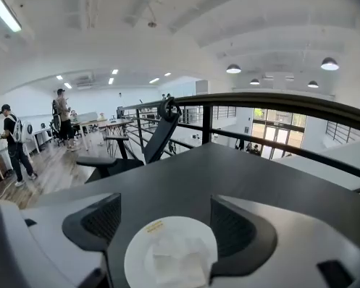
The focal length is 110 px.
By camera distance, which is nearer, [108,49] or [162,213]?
[162,213]

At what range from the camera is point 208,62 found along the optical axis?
4621mm

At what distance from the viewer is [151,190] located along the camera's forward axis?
27.3 centimetres

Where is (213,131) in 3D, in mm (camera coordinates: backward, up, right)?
(-757, 88, 233)

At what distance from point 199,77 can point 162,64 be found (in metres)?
2.141

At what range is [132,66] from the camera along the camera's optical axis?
271.8 centimetres

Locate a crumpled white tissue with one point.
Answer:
[181, 265]

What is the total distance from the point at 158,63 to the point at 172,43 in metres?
1.134

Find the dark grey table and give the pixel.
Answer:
(225, 169)

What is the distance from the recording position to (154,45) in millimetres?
2908

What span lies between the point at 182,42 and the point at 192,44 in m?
0.557

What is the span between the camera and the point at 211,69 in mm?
4843

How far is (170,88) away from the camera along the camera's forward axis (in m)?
6.184

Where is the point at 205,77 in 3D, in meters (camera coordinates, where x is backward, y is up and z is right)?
(-4.879, 3.249, 1.298)

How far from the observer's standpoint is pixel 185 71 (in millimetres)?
4048

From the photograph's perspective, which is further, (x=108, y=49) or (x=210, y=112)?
(x=108, y=49)

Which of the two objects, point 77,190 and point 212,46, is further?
point 212,46

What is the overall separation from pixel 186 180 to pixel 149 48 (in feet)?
14.020

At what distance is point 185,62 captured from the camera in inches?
152.49
